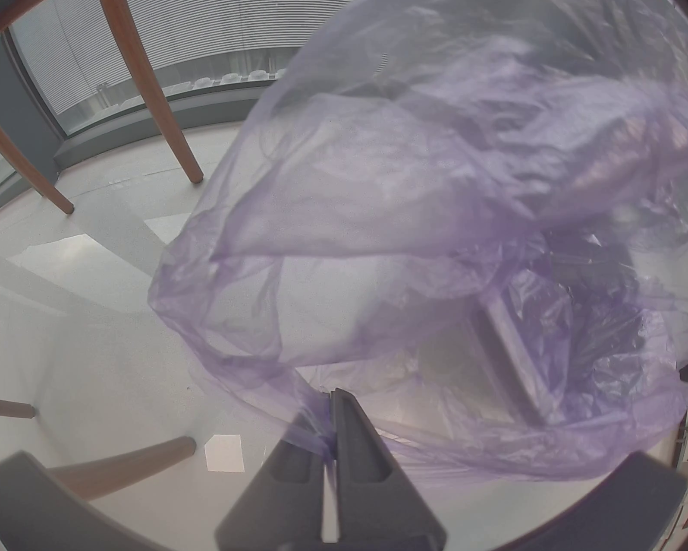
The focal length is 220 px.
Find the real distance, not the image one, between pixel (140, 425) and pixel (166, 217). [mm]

Measured in 3D, the distance from pixel (140, 425) to pixel (166, 217) is 326 mm.

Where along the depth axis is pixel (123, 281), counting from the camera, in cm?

Looking through the camera, pixel (123, 281) is about 25.3 cm away.

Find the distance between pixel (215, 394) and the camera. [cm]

Pixel (215, 394) has a depth from the camera of 22.9 cm.

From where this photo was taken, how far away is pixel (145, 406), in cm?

The estimated depth of pixel (145, 406) from the camera is 20.2 cm.

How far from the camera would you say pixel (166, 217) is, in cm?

Along the camera's viewing axis, pixel (166, 217) is 30.4 cm out.

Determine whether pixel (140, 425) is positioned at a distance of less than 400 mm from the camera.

yes

